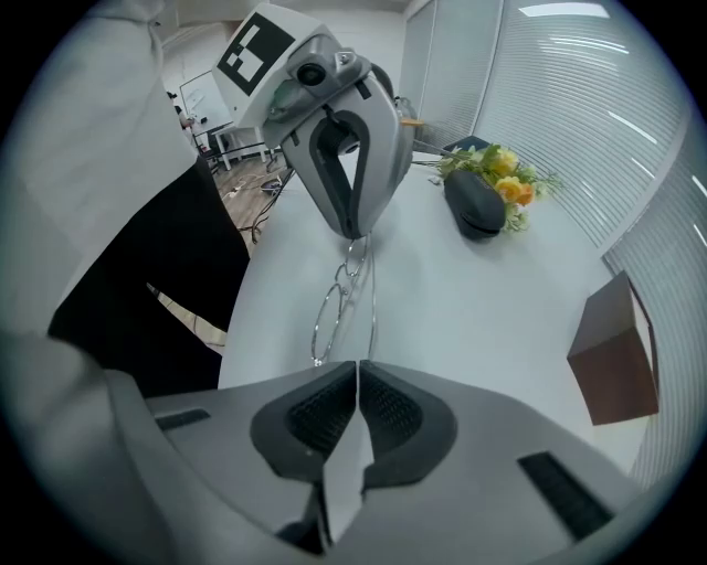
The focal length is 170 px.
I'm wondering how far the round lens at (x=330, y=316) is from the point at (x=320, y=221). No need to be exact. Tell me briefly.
Approximately 139mm.
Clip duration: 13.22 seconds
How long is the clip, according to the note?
13.22 seconds
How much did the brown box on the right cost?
The photo doesn't show a price, so I can't tell what the box cost.
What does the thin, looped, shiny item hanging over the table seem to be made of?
It seems to be made of silvery metal.
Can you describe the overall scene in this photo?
A wide-angle view looks over a white tabletop, with dark gripper jaws in the foreground and another gray gripper device holding a thin silvery item above the table. Yellow and orange flowers, a dark rounded object and a brown box sit on the right side of the table. A person in a white top and black bottoms stands at the left, and ribbed, glass-like panels line the right.
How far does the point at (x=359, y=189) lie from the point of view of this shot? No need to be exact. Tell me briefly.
108mm, roughly.
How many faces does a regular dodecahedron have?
A regular dodecahedron has twelve faces.
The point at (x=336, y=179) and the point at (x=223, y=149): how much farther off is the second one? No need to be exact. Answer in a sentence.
It's 2226mm farther away.
